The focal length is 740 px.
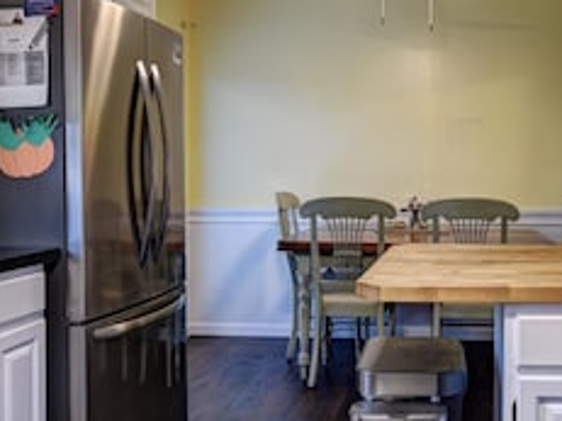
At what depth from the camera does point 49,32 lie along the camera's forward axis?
8.04 ft

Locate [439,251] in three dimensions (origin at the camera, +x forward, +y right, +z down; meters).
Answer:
(2.17, 0.48, 0.12)

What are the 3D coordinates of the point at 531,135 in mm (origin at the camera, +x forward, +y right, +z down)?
(4806, 1701, -509)

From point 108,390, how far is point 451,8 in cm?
345

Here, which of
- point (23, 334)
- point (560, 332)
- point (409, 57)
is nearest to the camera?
point (560, 332)

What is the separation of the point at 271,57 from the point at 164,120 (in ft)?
7.66

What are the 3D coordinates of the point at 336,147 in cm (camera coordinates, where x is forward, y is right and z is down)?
(504, 40, -43)

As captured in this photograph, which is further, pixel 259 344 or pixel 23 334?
pixel 259 344

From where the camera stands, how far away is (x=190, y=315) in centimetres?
528

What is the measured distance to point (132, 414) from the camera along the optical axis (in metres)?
2.71

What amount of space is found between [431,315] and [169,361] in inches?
64.3

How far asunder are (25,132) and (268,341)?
2.93 metres

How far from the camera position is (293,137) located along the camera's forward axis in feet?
16.7

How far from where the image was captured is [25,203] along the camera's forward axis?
247cm

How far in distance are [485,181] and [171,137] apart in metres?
2.60

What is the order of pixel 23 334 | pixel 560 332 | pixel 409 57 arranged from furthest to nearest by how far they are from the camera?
pixel 409 57 > pixel 23 334 > pixel 560 332

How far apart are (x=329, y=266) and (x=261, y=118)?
56.0 inches

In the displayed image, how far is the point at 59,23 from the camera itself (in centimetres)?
245

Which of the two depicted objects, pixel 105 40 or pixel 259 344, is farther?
pixel 259 344

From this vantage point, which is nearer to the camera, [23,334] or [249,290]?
[23,334]

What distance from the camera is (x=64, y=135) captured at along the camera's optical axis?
8.00 ft

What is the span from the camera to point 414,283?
159cm

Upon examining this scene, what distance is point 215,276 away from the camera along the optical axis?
523 centimetres
